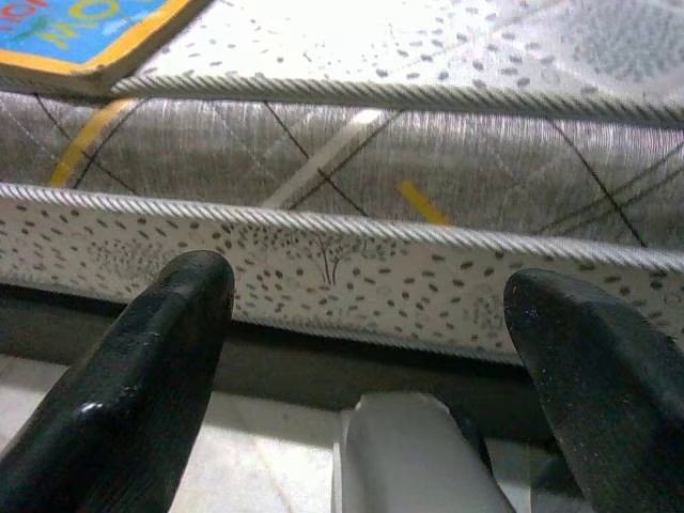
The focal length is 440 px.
Q1. how far away is the book seen at (87, 32) from the camera in this shot
I need it in centimetres.
A1. 26.0

Q2. Guess how far pixel (463, 72) is from the lens. I need it in centimetres.
A2. 21.6

Q3. Depth reading at pixel (270, 100)? I need it in centimetres.
A3. 22.6

Q4. what is distance between the book seen at (87, 32) and pixel (595, 121)
I need it in centimetres.
A4. 28.7

Q5. Distance from pixel (220, 296) to pixel (298, 233)? I need it in centimetres.
A5. 17.4

Q6. Report the point-to-point distance between pixel (270, 100) and pixel (362, 104). I need it in centimetres.
A6. 4.9

